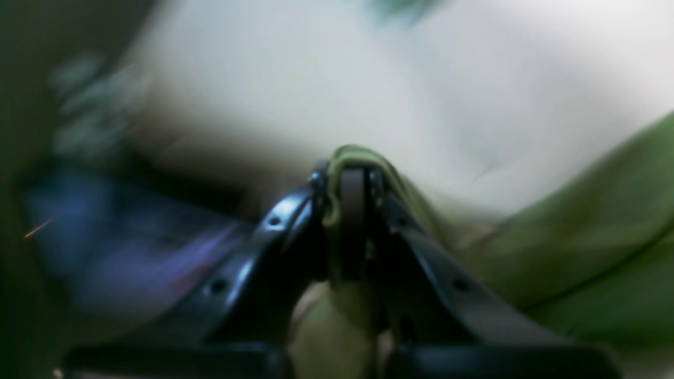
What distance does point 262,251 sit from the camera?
72 millimetres

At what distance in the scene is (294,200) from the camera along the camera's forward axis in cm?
9.5

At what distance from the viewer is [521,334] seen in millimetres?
51

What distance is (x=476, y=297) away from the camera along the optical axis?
0.06 meters

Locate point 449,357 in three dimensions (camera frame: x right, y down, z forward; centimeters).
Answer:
(1.4, 2.1, 3.7)

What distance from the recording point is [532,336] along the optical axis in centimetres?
5.0

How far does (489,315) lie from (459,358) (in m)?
0.02

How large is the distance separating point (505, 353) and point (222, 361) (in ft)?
0.12

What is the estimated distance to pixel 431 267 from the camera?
6.7cm

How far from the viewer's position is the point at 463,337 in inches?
2.04

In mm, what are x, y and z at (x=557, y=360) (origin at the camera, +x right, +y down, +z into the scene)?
(28, 22, 37)

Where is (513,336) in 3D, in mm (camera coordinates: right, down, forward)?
(30, 25, 50)

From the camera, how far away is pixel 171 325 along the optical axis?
0.170ft

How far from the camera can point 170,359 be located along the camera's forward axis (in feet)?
0.12
